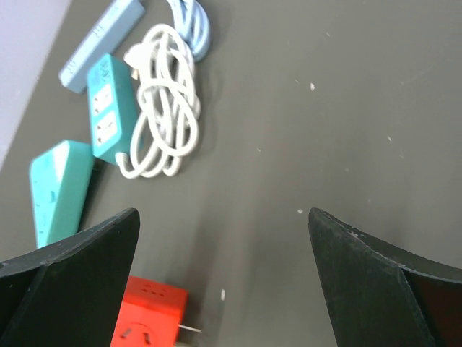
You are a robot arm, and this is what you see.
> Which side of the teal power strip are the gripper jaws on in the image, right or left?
right
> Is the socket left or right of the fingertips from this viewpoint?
left
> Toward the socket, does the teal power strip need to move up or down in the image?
down
